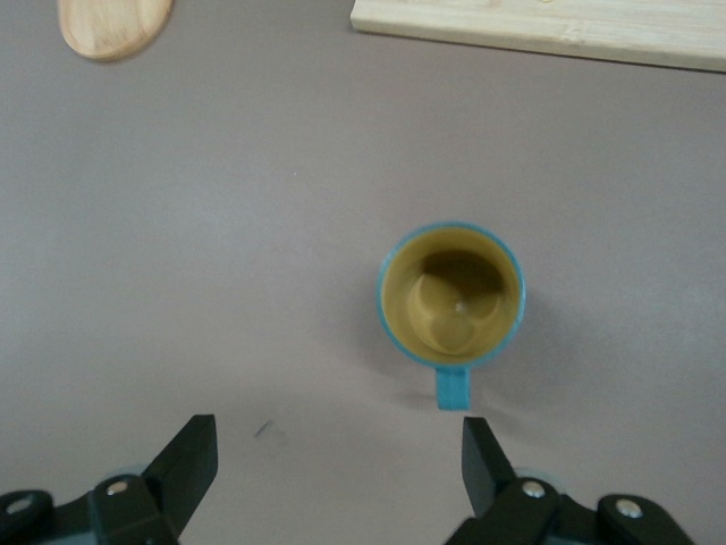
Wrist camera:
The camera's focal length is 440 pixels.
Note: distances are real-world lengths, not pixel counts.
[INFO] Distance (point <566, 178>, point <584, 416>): 7 in
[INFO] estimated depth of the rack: no rack in this image
